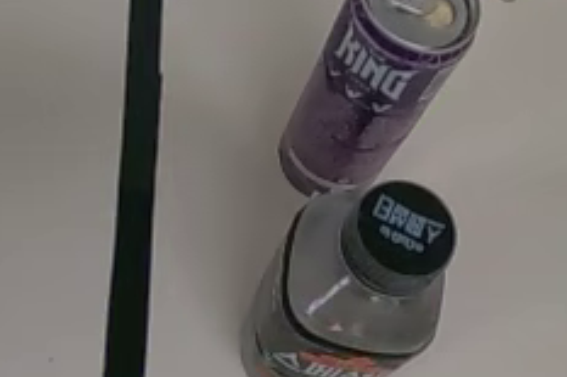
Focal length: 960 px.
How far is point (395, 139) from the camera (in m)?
0.48
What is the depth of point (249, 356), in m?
0.47
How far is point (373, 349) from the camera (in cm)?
37.7
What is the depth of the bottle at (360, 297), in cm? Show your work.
Real size ≈ 7.2 cm
Edge pixels: (270, 263), (434, 326)
Size in the image = √((434 − 270)² + (326 − 263)²) = 176 px
Distance = focal length × real size ÷ size in the image = 960 × 7.2 ÷ 176 = 39.3 cm
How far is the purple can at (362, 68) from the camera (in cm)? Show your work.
Real size ≈ 5.1 cm
Edge pixels: (325, 50), (427, 101)
Size in the image = √((427 − 325)² + (101 − 50)²) = 114 px
Distance = focal length × real size ÷ size in the image = 960 × 5.1 ÷ 114 = 42.9 cm
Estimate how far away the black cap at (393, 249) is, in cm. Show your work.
Real size ≈ 4.1 cm
Edge pixels: (373, 285), (428, 190)
Size in the image = √((428 − 373)² + (285 − 190)²) = 110 px
Distance = focal length × real size ÷ size in the image = 960 × 4.1 ÷ 110 = 35.8 cm
